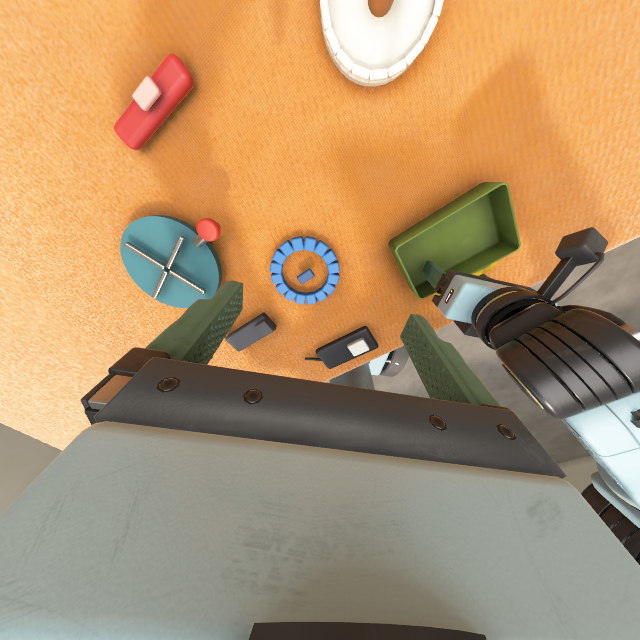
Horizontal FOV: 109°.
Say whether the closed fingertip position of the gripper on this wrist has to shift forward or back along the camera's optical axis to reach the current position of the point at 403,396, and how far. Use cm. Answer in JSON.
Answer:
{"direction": "back", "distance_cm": 8.5}

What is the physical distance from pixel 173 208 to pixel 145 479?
15.89 inches

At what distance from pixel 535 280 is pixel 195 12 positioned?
58.4 cm

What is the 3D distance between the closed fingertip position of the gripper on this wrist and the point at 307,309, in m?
0.274

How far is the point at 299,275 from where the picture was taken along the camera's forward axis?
1.208ft

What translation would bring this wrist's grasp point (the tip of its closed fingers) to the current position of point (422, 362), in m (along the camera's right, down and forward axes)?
(0.054, 0.030, -0.024)

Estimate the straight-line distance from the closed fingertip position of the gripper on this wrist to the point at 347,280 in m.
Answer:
0.253

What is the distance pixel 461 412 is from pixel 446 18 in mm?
397

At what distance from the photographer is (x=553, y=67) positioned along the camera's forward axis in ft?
0.842

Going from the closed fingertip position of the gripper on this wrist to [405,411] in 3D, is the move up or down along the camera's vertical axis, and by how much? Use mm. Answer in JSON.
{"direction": "down", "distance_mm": 32}

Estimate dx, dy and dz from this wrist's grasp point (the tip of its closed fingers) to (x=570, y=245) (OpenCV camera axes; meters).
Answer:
(0.224, -0.062, 0.054)

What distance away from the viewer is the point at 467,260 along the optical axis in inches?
14.34

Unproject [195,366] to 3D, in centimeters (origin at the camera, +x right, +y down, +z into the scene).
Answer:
(-3.4, 1.3, 6.2)

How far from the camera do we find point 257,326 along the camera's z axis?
0.409 meters

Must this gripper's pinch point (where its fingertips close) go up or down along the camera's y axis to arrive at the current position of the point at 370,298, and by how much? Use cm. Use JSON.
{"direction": "up", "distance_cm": 3.3}

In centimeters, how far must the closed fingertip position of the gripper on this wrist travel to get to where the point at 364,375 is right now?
67.4

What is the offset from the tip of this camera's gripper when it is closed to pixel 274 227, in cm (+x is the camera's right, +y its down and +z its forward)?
(-7.5, -13.7, 19.7)

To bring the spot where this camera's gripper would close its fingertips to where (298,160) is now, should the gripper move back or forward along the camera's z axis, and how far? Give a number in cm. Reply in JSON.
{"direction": "forward", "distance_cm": 15.2}

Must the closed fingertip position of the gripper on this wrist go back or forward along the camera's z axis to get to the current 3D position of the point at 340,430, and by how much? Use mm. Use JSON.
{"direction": "back", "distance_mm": 98}

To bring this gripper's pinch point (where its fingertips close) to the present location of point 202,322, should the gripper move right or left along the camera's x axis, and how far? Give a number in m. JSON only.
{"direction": "left", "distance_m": 0.057}
